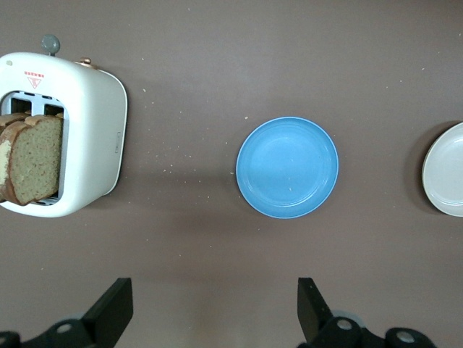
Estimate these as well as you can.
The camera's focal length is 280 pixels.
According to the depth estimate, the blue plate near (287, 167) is 55.3 centimetres from the camera.
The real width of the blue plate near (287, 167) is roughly 19.9 centimetres.
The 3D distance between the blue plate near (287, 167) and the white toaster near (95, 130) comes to 34.4 centimetres.
